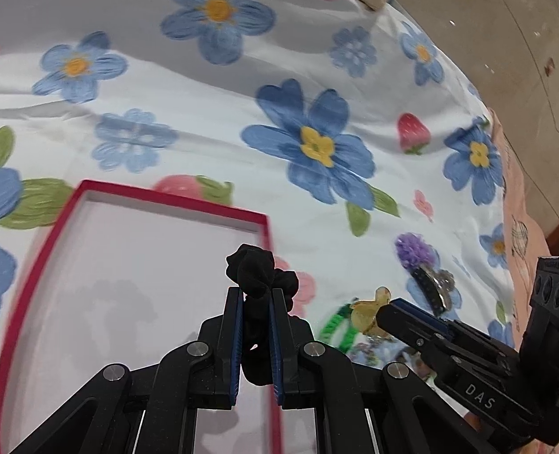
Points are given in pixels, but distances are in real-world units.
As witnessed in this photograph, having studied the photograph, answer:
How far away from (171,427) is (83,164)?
0.326 metres

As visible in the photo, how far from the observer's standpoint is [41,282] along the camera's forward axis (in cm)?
16.6

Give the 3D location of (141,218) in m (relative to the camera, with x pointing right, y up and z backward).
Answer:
(-0.144, 0.009, -0.260)

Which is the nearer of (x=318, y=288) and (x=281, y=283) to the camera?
(x=281, y=283)

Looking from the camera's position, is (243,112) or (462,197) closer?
(243,112)

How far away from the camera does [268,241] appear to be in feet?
0.934

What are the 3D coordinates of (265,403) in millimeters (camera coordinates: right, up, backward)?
(-9, -146, -192)

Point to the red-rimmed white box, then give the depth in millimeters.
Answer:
[45,246], 174 millimeters

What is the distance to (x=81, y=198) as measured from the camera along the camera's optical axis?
0.777 feet

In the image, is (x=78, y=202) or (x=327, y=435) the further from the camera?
(x=78, y=202)

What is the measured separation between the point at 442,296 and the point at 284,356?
39.2 centimetres

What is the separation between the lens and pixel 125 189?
257 mm

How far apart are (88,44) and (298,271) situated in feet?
1.486

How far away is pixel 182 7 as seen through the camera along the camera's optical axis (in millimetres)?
287

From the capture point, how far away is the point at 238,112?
414 mm

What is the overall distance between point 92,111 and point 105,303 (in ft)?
0.853

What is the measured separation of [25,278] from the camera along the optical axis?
0.159 m

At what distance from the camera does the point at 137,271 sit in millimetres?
227

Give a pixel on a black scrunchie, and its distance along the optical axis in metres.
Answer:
(256, 275), 0.126 metres
